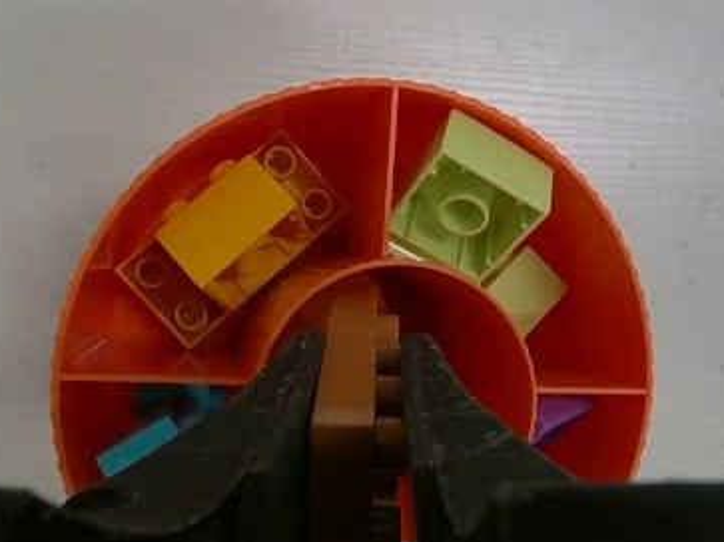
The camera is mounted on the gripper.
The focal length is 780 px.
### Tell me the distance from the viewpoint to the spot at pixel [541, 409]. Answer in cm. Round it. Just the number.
21

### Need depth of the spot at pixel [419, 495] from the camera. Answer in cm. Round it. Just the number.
7

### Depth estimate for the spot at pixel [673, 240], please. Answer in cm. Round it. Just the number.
31

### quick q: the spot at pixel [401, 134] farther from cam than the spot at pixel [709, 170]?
No.

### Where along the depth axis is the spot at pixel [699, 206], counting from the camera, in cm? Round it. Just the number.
31

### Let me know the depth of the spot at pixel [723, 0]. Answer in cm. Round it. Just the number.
31

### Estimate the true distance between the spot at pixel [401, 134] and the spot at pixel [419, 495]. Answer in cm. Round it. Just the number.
14

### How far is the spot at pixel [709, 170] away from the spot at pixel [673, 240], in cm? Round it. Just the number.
3

